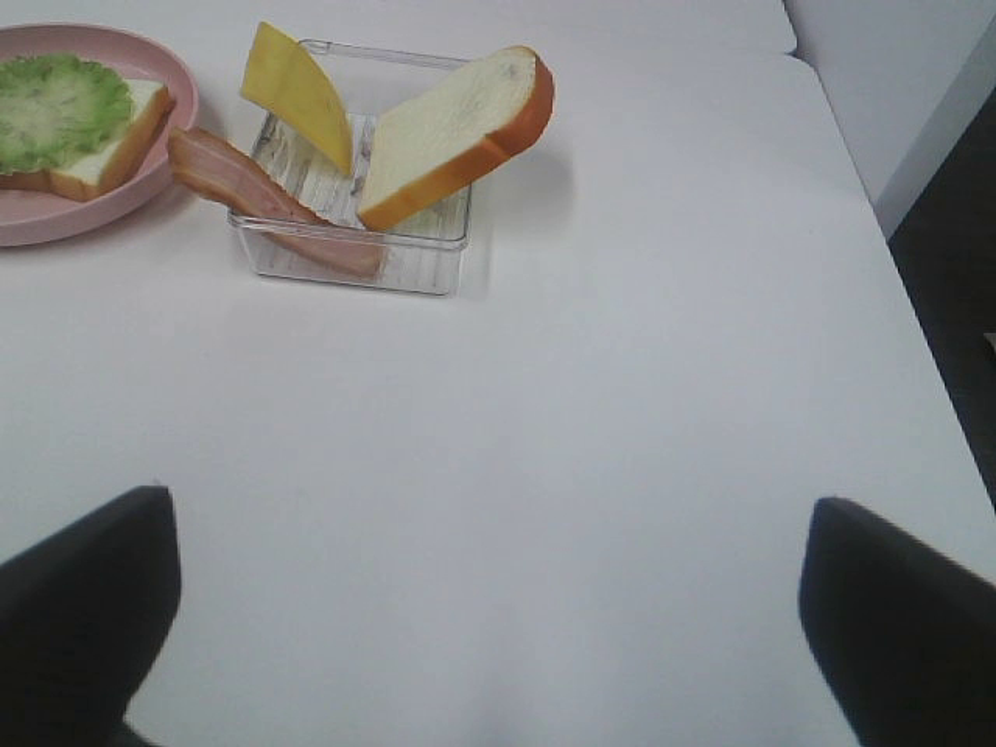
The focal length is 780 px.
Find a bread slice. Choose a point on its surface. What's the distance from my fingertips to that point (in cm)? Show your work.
Where the fingertips would meet: pixel (498, 547), depth ≈ 12.0 cm
Bread slice: pixel (489, 109), depth ≈ 44.4 cm
Forward = object depth − fingertip depth = 44.4 − 12.0 = 32.4 cm
Right of the fingertips ≈ -0.5 cm
Down from the fingertips ≈ -16.6 cm
Straight-line distance = √(forward² + right² + down²) = √(32.4² + (-0.5)² + (-16.6)²) = 36.4 cm
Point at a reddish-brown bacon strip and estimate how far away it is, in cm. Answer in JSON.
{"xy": [215, 170], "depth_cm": 41.5}
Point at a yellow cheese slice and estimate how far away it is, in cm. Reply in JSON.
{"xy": [285, 81], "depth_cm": 49.1}
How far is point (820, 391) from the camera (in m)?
0.436
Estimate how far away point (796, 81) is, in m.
0.636
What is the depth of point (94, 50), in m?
0.545
